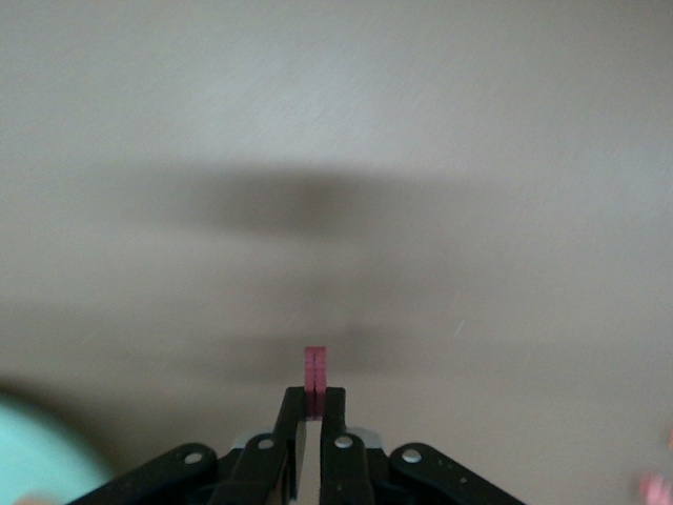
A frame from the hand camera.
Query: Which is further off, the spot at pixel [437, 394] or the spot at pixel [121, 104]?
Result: spot at pixel [437, 394]
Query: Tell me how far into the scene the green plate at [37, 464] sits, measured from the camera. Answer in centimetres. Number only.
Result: 23
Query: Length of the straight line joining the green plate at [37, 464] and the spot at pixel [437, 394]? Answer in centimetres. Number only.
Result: 23
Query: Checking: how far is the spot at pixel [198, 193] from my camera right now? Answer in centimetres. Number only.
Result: 20
